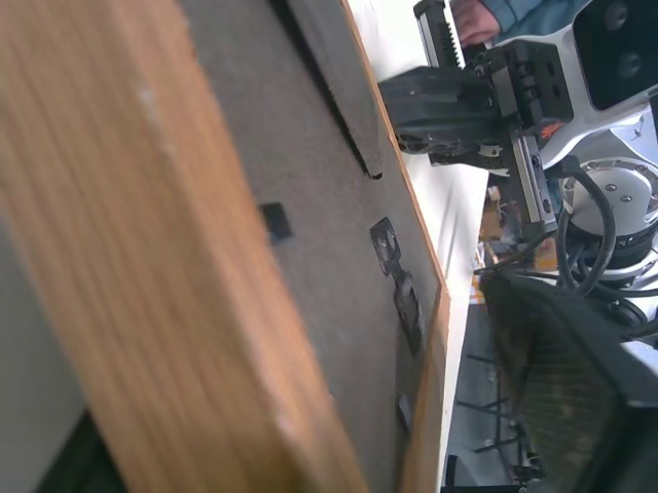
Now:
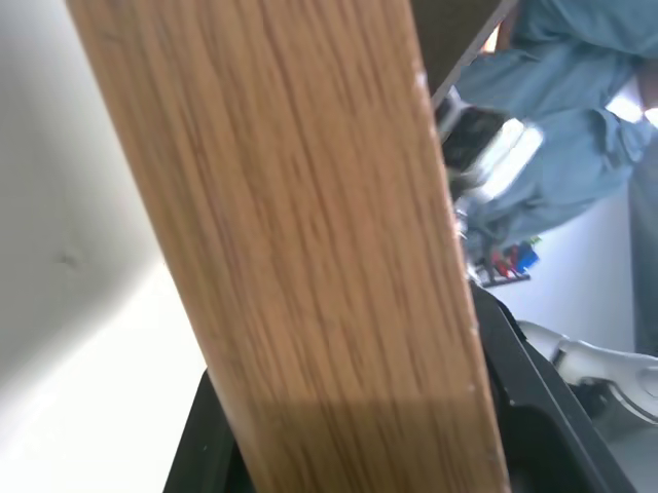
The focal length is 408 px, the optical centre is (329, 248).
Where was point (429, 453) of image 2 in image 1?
out of view
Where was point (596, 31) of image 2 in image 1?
out of view
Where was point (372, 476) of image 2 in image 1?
out of view
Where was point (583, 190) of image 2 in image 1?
out of view
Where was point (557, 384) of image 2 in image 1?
on the gripper
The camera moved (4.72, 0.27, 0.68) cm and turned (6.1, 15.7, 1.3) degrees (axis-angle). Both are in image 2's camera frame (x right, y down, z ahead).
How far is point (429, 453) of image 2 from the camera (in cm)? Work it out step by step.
In image 1: out of view, so can't triangulate
Estimated depth: about 5.7 cm
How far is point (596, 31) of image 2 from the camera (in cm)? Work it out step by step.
In image 1: out of view, so can't triangulate
Estimated depth: about 79.4 cm
